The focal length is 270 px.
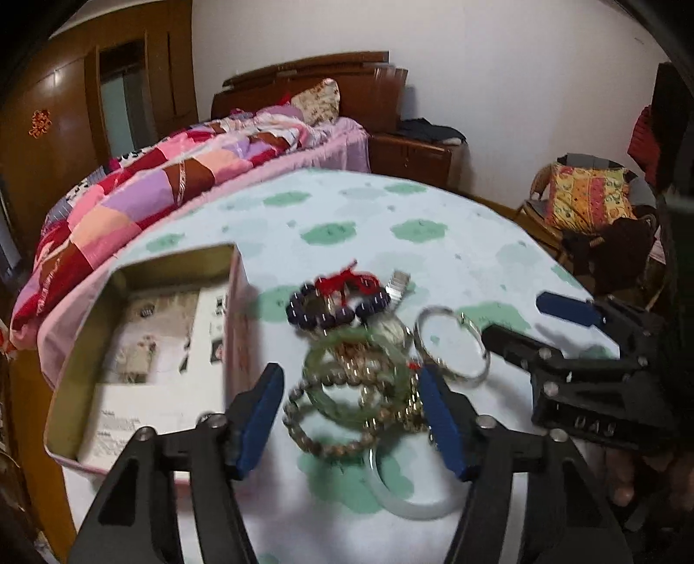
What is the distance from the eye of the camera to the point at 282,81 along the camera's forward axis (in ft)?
5.106

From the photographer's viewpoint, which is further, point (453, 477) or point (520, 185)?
point (520, 185)

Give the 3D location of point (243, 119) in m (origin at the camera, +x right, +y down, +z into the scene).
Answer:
(-0.766, -1.290, 1.487)

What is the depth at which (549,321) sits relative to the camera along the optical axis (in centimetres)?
19.6

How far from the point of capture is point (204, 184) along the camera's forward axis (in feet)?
2.618

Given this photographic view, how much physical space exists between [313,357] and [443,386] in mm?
91

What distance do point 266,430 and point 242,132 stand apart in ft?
4.744

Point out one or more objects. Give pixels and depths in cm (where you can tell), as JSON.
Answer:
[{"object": "tabletop", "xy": [434, 260], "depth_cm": 26.4}, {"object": "pale bangle", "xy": [412, 495]}, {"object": "brown bead bracelet", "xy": [321, 434]}]

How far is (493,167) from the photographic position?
1.442m

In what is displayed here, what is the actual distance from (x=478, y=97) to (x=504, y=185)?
626 millimetres

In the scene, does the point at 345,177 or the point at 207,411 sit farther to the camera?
the point at 345,177

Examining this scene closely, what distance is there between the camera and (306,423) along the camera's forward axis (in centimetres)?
15.0

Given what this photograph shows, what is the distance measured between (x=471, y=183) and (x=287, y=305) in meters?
1.845

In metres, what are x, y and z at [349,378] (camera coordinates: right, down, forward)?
(0.000, 0.043, 0.139)

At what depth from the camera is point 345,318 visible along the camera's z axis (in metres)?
0.179

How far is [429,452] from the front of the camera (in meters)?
0.135

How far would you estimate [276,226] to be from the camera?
315mm

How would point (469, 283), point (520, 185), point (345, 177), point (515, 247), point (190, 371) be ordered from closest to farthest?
point (190, 371), point (469, 283), point (515, 247), point (345, 177), point (520, 185)
